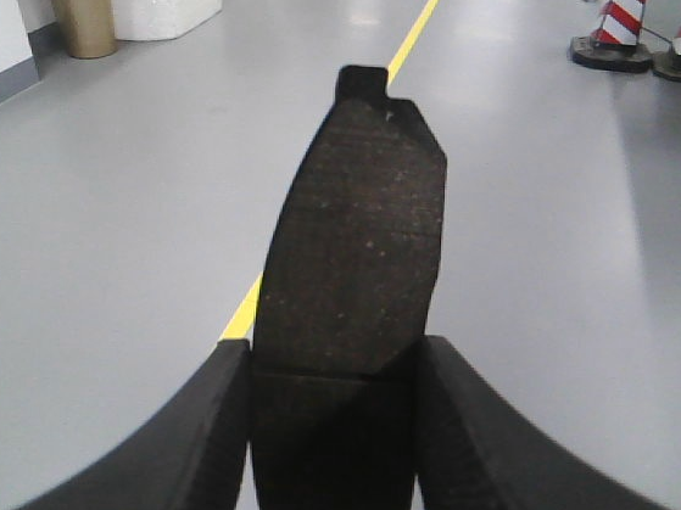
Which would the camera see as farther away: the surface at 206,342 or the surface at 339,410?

the surface at 206,342

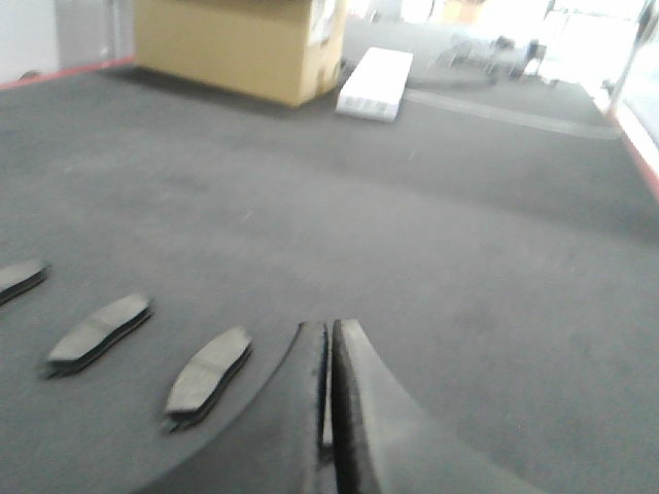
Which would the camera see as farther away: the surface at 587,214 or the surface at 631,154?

the surface at 631,154

